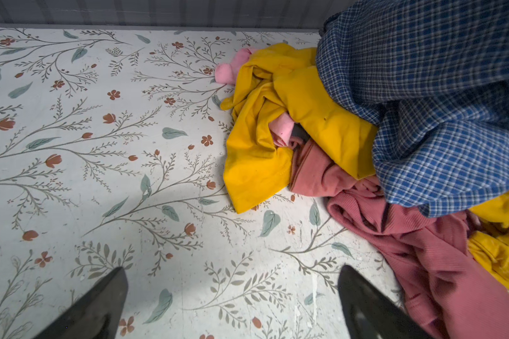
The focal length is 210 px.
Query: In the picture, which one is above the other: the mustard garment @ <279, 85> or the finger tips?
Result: The mustard garment @ <279, 85>
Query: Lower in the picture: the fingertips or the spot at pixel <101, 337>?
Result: The spot at pixel <101, 337>
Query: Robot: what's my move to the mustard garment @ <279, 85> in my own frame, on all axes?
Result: Right 5.7 centimeters; up 4.7 centimeters; forward 18.6 centimeters
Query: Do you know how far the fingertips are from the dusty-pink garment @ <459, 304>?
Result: 23.7 centimeters
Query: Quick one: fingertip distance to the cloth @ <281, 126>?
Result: 19.3 centimeters
